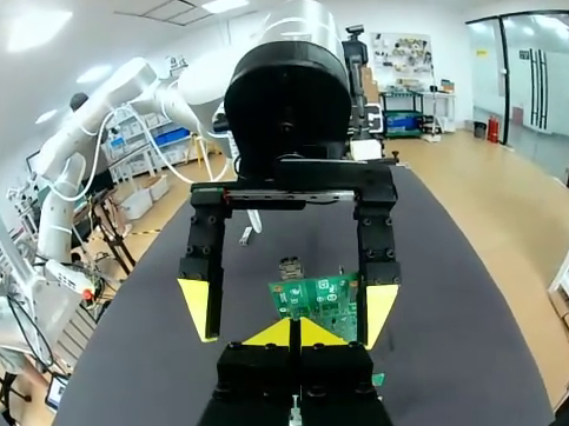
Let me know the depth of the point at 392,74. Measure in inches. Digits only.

132.4

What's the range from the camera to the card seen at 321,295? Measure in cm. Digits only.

17.1

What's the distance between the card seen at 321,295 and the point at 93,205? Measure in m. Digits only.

1.500

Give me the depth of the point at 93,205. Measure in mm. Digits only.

1136

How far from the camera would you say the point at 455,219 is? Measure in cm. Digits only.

152.7

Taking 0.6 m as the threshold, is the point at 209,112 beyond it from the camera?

no

